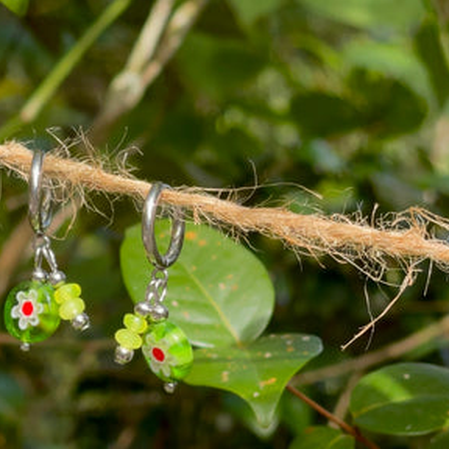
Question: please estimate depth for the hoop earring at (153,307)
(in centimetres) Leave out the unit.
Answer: 29.3

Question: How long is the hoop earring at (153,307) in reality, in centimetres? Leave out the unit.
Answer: 3.8

